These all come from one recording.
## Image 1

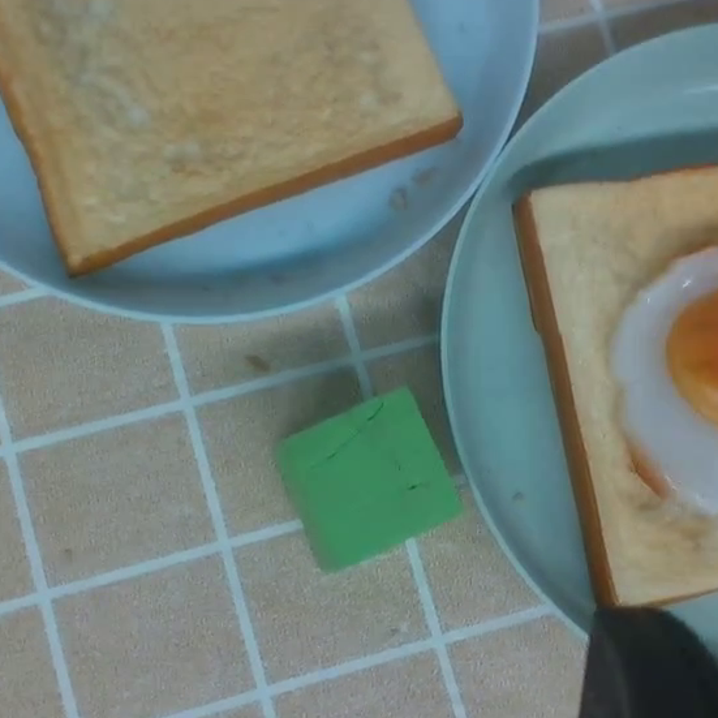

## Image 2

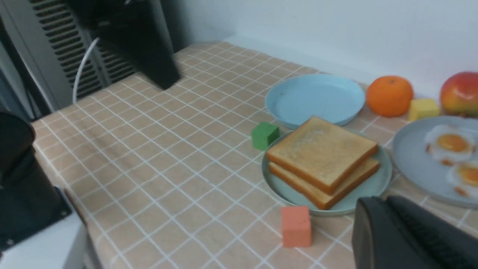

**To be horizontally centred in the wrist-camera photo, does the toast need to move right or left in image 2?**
Left.

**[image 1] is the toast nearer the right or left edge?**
Left.

